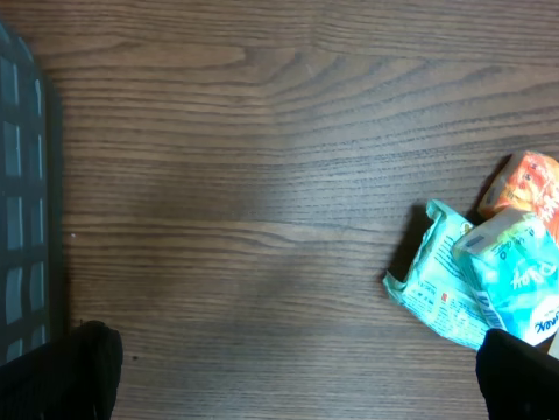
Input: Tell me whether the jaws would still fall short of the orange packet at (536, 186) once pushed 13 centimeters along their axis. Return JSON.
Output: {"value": true}
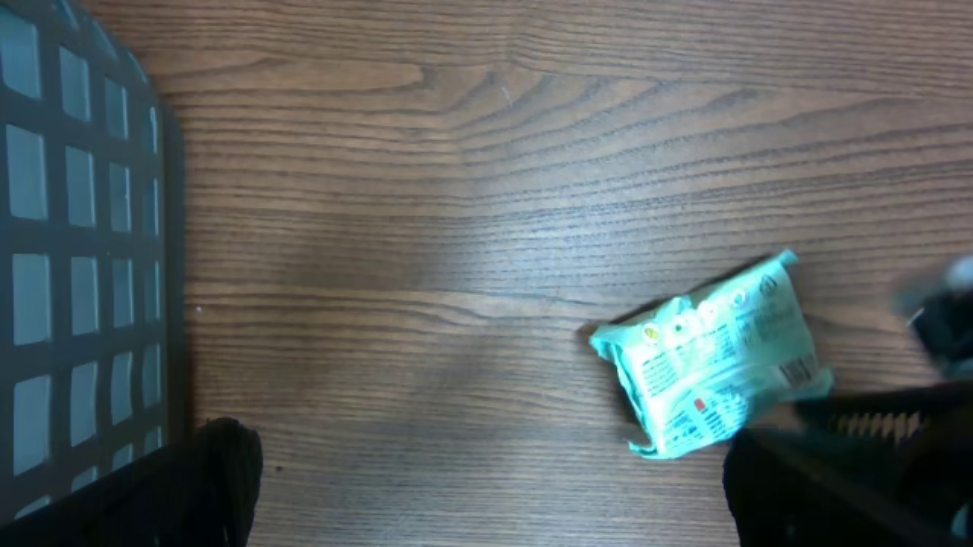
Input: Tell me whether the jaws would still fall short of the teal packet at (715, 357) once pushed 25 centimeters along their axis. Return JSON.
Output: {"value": false}
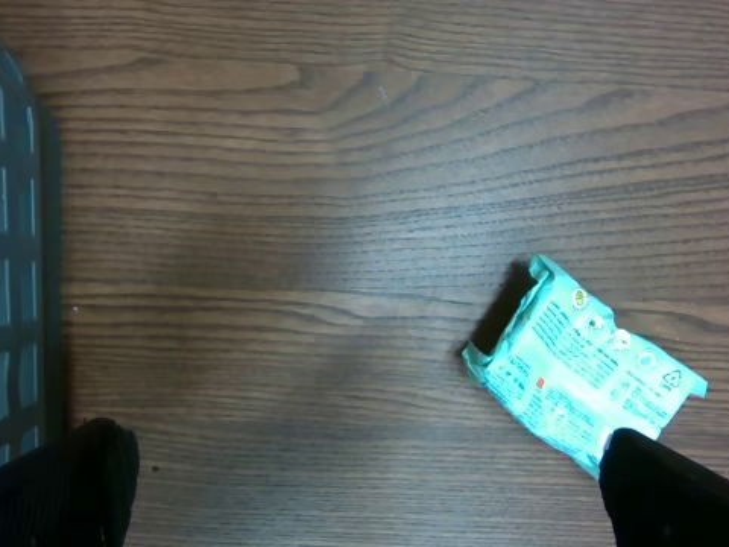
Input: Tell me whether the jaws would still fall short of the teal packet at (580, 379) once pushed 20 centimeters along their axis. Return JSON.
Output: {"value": false}
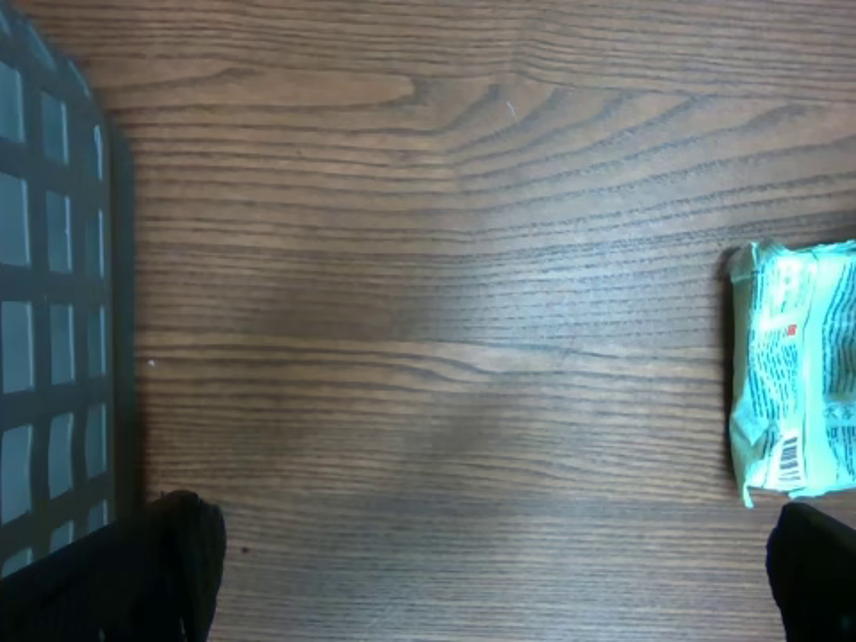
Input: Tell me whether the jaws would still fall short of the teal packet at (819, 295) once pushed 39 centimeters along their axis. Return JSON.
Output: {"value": false}
